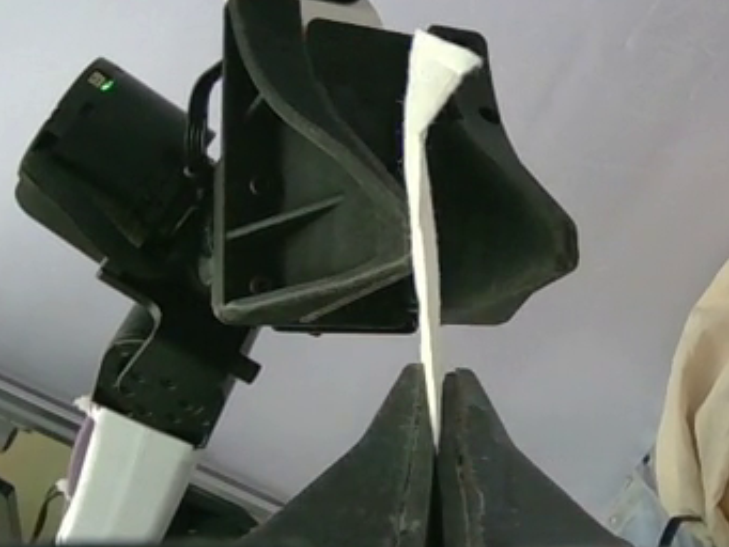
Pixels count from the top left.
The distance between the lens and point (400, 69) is 29.8 centimetres.
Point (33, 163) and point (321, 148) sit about 15.5 centimetres from each other.
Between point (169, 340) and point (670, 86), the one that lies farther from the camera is point (670, 86).
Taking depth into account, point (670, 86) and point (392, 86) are 48.0 centimetres apart.
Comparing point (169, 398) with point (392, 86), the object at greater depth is point (169, 398).
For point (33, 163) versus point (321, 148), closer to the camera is point (321, 148).
